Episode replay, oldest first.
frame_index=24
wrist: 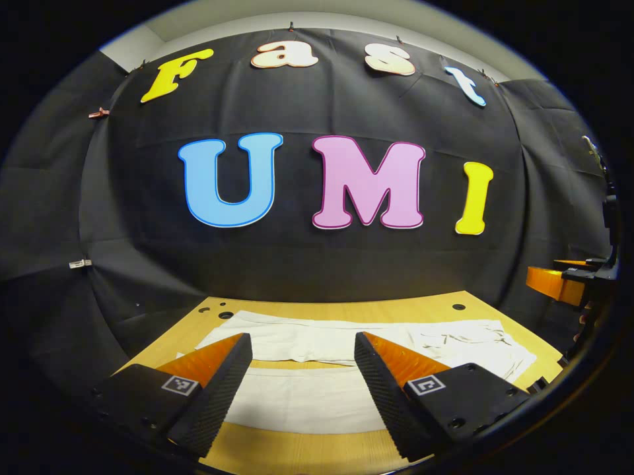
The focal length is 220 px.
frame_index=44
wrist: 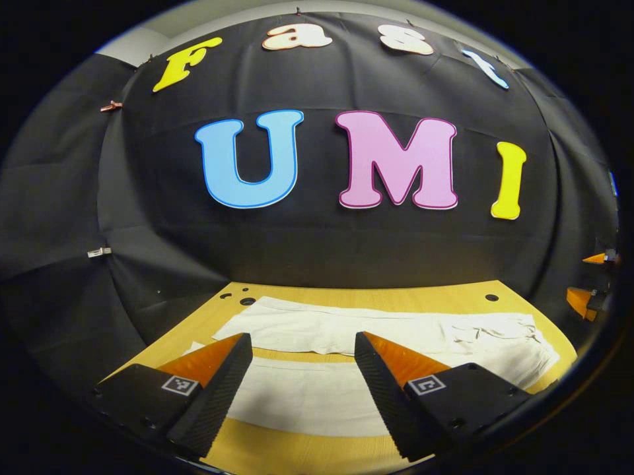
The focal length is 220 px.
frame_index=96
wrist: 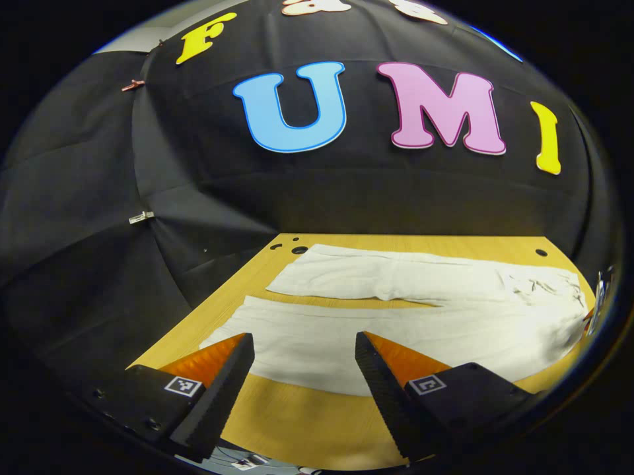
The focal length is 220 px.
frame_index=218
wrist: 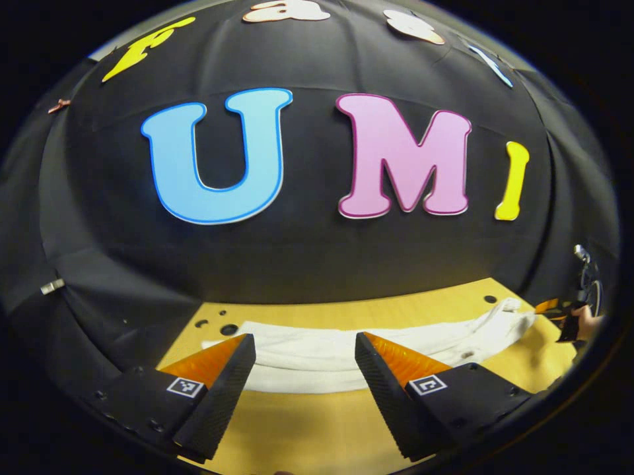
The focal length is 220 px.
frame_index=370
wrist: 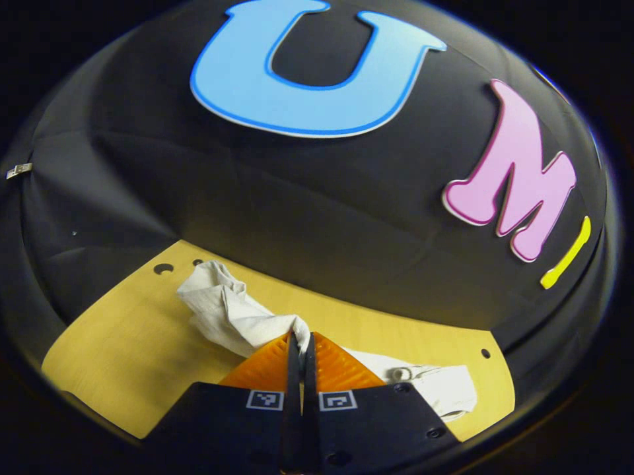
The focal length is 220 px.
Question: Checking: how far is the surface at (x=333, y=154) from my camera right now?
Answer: 25.2 centimetres

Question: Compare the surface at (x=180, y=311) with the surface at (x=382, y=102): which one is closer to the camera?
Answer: the surface at (x=382, y=102)

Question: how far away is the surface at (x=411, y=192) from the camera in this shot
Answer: 27.1 centimetres

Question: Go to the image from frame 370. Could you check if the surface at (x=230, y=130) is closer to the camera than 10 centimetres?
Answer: no

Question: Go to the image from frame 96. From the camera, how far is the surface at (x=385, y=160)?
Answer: 52.3 centimetres

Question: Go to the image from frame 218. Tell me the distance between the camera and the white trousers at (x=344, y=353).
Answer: 42.3 centimetres

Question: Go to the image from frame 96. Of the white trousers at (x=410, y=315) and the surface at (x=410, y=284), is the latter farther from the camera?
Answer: yes

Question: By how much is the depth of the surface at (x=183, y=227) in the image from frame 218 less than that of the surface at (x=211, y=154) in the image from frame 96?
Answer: 19.2 centimetres

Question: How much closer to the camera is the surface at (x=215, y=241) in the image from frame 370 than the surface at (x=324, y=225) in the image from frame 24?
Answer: 22.1 centimetres

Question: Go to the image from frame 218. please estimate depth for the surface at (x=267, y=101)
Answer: 33.4 centimetres

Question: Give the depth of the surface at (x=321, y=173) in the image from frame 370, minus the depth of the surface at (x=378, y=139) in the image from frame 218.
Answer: -10.8 centimetres

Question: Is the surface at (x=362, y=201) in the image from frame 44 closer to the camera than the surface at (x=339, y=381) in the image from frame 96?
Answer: no

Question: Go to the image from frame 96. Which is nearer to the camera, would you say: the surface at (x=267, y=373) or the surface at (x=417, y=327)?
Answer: the surface at (x=267, y=373)

